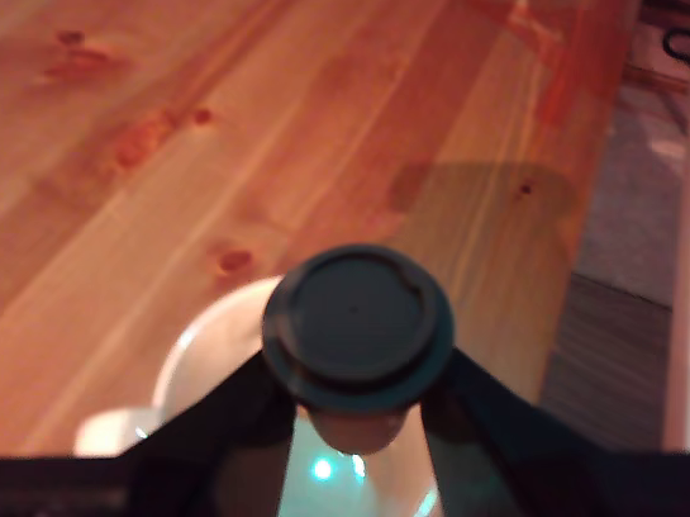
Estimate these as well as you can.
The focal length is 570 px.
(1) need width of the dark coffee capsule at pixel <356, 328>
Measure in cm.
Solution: Just about 3.3 centimeters.
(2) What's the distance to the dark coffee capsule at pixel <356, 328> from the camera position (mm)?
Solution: About 102 millimeters.
